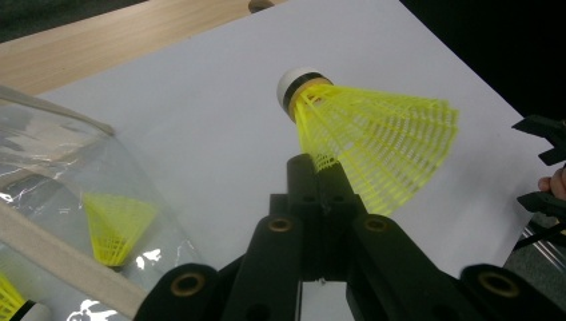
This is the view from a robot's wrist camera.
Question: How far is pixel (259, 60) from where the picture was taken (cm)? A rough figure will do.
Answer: 40 centimeters.

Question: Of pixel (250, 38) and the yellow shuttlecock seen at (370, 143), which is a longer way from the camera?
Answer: Pixel (250, 38).

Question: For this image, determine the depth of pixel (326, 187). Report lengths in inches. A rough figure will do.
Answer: 3 inches.

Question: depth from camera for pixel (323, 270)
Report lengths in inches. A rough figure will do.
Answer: 3 inches.

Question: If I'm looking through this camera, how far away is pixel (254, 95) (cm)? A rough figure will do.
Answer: 38 centimeters.

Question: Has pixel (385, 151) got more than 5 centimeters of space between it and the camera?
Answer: Yes.

